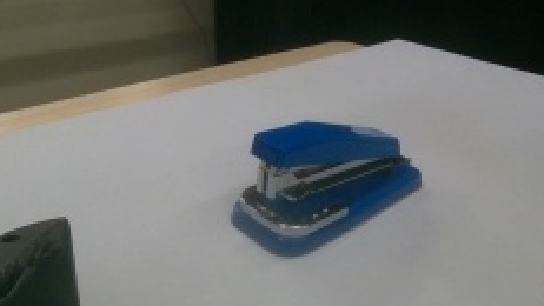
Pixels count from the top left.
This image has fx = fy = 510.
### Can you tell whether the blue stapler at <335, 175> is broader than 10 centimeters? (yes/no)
No

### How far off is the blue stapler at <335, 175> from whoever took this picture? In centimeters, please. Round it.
It's roughly 31 centimeters from the lens.

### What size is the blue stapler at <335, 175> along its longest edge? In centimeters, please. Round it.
Maybe 11 centimeters.

